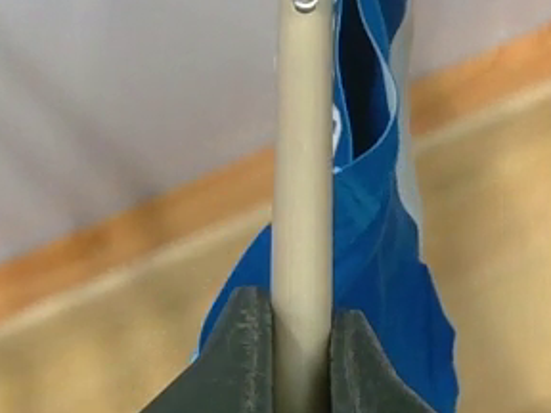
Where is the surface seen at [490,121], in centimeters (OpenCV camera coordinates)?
(15.5, -6.1, 58.8)

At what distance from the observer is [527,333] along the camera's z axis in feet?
1.792

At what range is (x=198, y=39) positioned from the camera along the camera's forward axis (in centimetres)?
57.0

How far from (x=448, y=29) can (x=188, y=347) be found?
31.8 centimetres

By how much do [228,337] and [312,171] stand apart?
0.034 m

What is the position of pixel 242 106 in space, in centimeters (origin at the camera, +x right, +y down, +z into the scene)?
(-2.5, -7.7, 63.6)

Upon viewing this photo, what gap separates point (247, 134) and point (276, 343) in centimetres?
54.5

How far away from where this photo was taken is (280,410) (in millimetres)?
95

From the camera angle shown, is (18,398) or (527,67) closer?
(18,398)

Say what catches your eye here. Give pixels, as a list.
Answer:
- hanger (307,134)

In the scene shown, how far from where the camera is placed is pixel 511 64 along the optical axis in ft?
2.202

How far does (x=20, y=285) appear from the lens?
26.11 inches

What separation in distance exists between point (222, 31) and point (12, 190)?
0.652 feet

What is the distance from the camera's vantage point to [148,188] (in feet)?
2.201

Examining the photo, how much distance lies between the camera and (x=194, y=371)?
10.3cm

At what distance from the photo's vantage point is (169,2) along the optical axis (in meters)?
0.539
